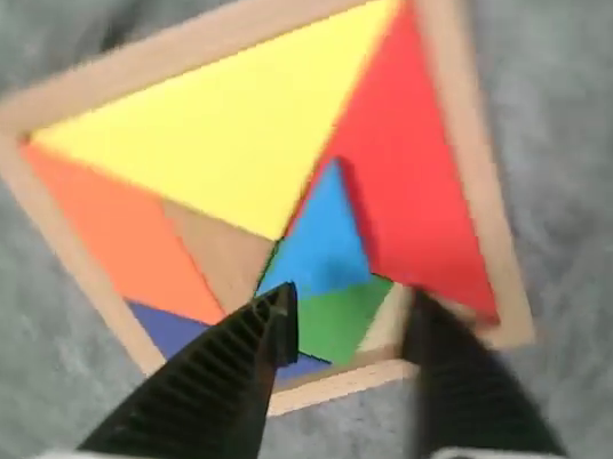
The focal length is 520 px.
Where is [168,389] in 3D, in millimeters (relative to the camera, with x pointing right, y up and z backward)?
(-23, -27, -90)

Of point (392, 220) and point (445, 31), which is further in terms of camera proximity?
point (392, 220)

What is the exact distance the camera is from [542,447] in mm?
80

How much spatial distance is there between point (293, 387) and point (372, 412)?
3.6 centimetres

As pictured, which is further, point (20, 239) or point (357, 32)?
point (20, 239)

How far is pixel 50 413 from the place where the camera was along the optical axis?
0.198 metres

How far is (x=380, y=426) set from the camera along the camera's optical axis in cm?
20.3

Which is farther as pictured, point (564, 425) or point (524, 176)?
point (564, 425)

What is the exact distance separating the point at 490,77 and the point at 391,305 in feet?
0.249

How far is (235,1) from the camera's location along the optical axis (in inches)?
5.16

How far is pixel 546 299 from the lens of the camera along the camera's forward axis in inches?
6.38

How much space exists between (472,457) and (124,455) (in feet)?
0.164

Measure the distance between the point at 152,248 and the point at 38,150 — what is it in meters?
0.041

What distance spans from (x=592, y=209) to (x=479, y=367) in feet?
0.252

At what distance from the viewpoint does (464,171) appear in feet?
0.477

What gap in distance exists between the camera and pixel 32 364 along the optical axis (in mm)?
187

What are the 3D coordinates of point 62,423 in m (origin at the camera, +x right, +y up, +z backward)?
(-0.091, -0.072, -0.200)

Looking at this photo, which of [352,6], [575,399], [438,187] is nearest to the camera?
[352,6]

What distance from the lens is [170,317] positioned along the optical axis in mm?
172

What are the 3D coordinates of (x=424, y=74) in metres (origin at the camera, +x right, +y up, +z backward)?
(0.031, 0.041, -0.135)

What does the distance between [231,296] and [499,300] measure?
0.084m

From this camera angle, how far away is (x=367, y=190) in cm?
15.0

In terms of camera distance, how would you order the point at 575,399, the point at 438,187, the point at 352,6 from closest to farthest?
the point at 352,6 < the point at 438,187 < the point at 575,399
